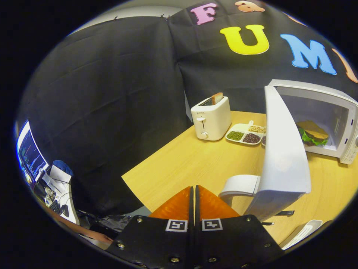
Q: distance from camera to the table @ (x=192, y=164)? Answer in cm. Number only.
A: 41.5
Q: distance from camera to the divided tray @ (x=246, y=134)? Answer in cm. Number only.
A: 46.8
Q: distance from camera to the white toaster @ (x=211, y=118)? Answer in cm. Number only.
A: 45.6
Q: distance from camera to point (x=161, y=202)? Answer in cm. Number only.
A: 29.3
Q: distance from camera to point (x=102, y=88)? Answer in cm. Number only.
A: 58.4
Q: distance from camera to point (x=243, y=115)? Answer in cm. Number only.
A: 65.4
